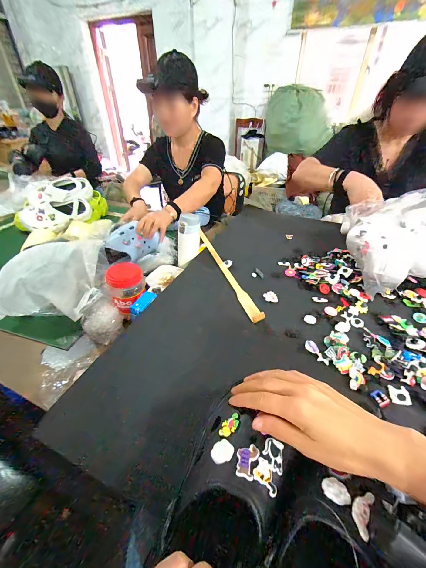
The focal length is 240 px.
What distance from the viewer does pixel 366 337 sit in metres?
0.47

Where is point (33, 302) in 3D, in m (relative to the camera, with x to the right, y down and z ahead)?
(-0.451, 0.048, 0.603)

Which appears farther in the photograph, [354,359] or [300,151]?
[300,151]

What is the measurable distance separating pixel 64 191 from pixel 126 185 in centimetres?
25.1

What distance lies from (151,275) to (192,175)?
690 millimetres

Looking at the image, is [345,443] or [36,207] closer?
[345,443]

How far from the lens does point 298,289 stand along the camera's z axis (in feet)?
1.93

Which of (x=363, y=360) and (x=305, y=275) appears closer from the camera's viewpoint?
(x=363, y=360)

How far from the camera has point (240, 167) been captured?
2.59 m

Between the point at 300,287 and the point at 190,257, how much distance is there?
1.058 ft

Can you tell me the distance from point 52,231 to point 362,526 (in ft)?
3.70

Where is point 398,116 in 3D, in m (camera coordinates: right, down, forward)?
(0.597, -0.537, 0.768)

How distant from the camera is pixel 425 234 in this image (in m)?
0.54

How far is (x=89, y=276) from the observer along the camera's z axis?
2.185ft

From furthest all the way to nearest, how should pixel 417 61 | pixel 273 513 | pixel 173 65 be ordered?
1. pixel 173 65
2. pixel 417 61
3. pixel 273 513

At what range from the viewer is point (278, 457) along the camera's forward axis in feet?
0.80

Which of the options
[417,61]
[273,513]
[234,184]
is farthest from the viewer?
[234,184]

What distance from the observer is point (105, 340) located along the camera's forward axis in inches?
22.98

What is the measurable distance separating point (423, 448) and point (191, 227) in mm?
605

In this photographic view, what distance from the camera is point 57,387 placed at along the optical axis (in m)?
0.48

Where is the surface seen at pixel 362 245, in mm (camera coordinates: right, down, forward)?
(364, -94, 582)

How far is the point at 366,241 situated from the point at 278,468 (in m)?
0.53

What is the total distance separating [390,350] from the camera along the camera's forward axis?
0.44m
